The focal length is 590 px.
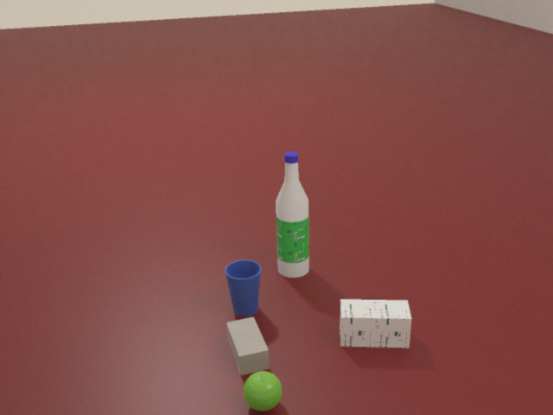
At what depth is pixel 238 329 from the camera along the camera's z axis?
3.826ft

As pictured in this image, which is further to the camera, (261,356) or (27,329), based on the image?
(27,329)

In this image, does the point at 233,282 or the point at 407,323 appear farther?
the point at 233,282

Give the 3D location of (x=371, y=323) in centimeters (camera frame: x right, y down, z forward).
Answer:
(18.7, 22.7, 115.1)

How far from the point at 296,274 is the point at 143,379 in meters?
0.453

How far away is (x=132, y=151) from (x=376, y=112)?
3.499ft

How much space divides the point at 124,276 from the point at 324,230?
546 millimetres

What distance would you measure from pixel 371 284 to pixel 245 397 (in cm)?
47.7

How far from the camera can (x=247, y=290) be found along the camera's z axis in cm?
124.3

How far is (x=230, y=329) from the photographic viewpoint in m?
1.167

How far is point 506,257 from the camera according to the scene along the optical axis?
1.469 m

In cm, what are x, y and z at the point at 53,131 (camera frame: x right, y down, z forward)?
(-94.2, -31.9, 248.2)

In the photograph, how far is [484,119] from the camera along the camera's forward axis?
2.457 metres

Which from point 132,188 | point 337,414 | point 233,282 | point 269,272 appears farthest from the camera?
point 132,188

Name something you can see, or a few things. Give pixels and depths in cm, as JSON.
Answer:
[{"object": "block", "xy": [247, 346], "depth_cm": 112.0}, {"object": "cup", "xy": [244, 287], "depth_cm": 123.6}, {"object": "bottle", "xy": [292, 222], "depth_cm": 134.9}, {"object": "box", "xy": [375, 323], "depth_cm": 115.0}]

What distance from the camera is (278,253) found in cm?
141.3

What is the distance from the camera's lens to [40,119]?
2.645m

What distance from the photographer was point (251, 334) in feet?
3.782
